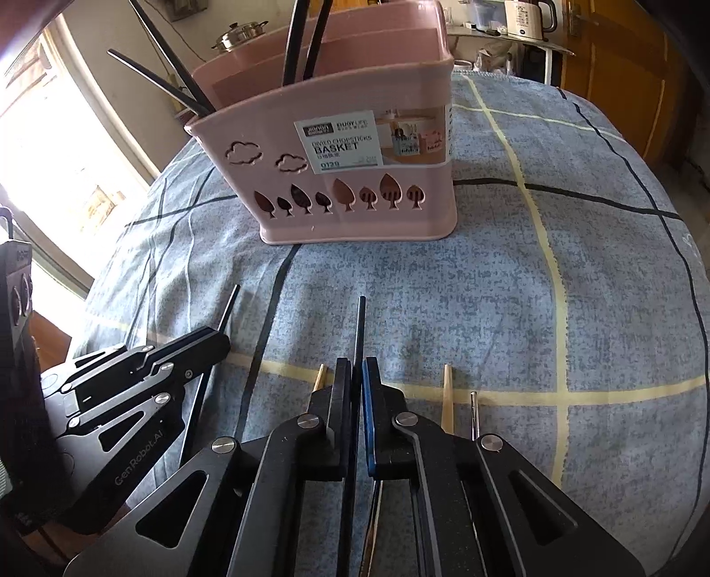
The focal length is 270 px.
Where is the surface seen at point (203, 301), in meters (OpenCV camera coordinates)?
(-0.113, 0.002, 0.185)

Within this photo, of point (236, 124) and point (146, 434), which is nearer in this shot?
point (146, 434)

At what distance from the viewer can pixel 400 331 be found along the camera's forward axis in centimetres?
14.0

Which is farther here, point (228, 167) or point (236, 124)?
point (228, 167)

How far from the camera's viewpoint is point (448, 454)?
60mm

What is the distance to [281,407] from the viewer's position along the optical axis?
0.135m

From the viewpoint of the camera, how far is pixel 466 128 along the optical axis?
8.58 inches

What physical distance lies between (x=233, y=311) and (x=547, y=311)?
0.636ft

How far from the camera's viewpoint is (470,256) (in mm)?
149

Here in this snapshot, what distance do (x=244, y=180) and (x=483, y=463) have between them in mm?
181

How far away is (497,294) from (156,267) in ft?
0.979

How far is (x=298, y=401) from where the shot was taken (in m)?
0.134

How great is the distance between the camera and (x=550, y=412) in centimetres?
9.8

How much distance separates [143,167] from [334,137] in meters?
1.478

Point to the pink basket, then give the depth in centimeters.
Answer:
[355, 213], 16.5 centimeters

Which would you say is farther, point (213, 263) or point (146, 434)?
point (213, 263)

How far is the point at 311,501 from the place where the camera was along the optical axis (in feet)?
0.352

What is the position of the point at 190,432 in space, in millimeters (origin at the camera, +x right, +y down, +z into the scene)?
(-104, 85, 136)
